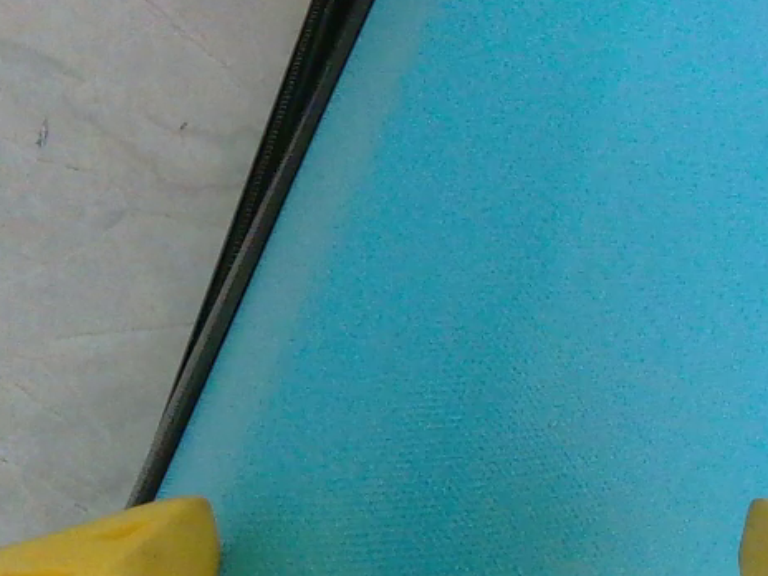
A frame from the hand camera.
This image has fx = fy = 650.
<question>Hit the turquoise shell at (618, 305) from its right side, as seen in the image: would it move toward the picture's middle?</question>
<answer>yes</answer>
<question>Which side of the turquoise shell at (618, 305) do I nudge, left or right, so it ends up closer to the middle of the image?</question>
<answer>right</answer>
